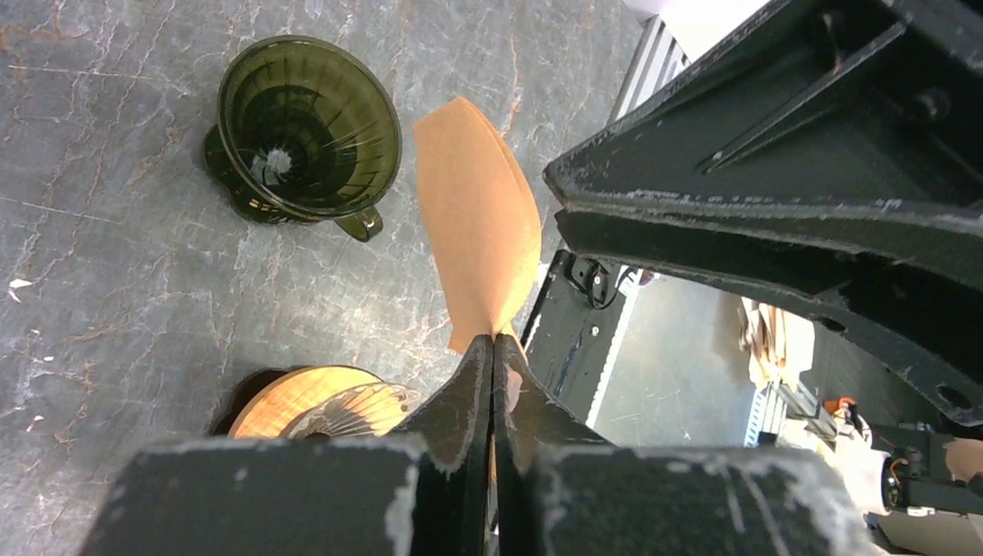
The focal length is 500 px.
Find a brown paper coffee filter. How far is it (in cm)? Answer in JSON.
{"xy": [479, 211], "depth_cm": 15.0}
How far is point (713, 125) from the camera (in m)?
0.122
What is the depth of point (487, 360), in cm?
11.5
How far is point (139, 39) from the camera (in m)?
0.303
